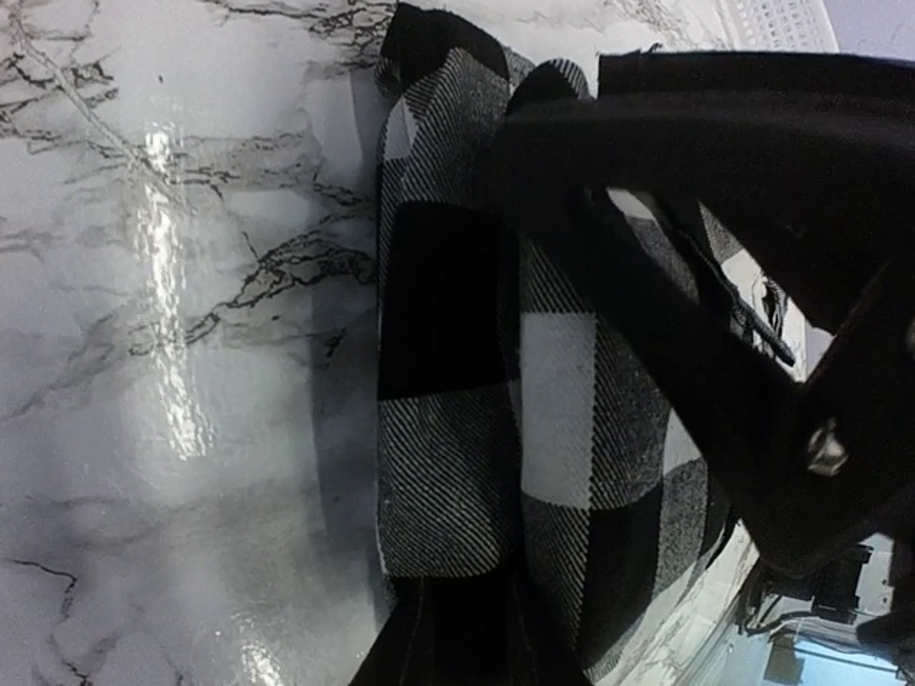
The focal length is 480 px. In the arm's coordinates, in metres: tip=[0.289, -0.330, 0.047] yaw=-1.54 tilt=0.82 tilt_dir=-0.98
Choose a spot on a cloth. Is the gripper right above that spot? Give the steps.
Cloth: pixel (532, 443)
Spot straight below the gripper: (470, 603)
Gap right in the picture ≈ 0.005 m
Gap up in the picture ≈ 0.037 m
Picture right, in the arm's axes = (cos(yaw), sin(yaw)) = (cos(-1.54), sin(-1.54)) = (0.031, -1.000)
Picture up, in the arm's axes = (-sin(yaw), cos(yaw)) = (1.000, 0.031)
Move = gap right · picture right + gap up · picture up = 0.005 · (0.031, -1.000) + 0.037 · (1.000, 0.031) = (0.037, -0.004) m
New position = tip + move = (0.289, -0.330) + (0.037, -0.004) = (0.326, -0.334) m
Length of the move = √(0.037² + (-0.004)²) = 0.037 m
Lined up (within 0.02 m)? 0.037 ≥ 0.02, so no
